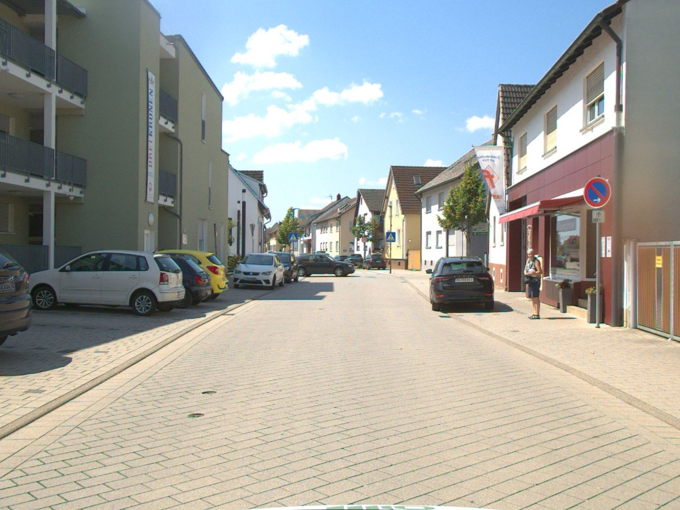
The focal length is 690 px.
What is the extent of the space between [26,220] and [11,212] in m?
0.85

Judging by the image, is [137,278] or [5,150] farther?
[5,150]

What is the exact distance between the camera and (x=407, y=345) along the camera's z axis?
37.3 feet

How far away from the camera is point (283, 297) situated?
2443 centimetres

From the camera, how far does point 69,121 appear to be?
2495 centimetres

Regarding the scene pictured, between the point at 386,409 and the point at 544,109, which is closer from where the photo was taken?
the point at 386,409

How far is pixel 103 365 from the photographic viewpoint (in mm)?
9180

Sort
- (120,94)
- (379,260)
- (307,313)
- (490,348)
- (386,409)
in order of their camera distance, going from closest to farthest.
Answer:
(386,409) < (490,348) < (307,313) < (120,94) < (379,260)

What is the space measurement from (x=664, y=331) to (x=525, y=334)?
249 cm

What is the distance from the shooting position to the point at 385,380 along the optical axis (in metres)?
8.18

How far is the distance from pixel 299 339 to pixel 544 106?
556 inches

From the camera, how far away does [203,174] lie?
3352 centimetres

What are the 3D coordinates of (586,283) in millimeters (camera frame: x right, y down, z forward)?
(6346, 697, 17653)

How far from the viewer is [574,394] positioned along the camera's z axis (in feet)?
25.2

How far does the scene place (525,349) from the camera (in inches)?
447

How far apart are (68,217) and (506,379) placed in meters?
20.6

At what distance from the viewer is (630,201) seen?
14529mm

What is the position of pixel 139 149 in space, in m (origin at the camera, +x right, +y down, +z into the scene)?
(-7.26, -3.62, 24.84)

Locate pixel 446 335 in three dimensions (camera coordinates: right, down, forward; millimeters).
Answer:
(2033, 1463, 13175)

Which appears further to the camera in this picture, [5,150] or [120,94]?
[120,94]

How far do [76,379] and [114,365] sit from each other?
1.07m

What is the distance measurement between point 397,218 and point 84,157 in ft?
150

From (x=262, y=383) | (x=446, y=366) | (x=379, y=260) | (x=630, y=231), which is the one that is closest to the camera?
(x=262, y=383)
